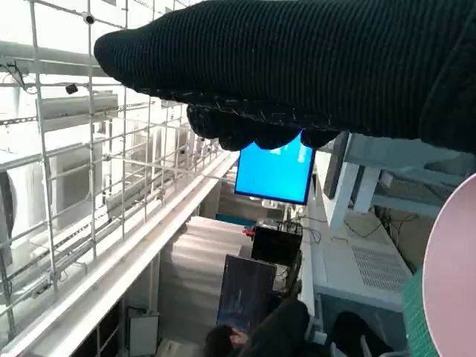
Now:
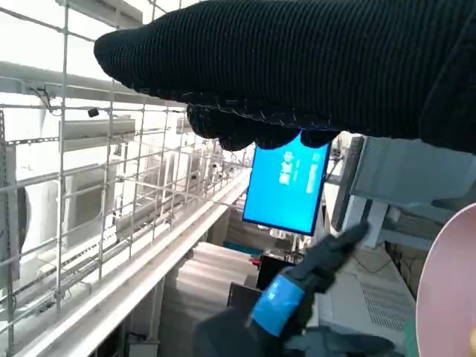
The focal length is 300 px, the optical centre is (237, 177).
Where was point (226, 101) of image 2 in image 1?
on the gripper
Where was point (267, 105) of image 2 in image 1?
on the gripper
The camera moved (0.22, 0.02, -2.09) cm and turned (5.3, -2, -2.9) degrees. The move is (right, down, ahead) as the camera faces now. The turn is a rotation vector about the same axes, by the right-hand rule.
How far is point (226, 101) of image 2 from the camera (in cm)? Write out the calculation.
Match in image 1: it moves with the camera, so can't triangulate
Estimated depth ~ 7.3 cm
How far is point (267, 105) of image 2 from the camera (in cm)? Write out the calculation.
Match in image 1: it moves with the camera, so can't triangulate
Estimated depth ~ 7.1 cm
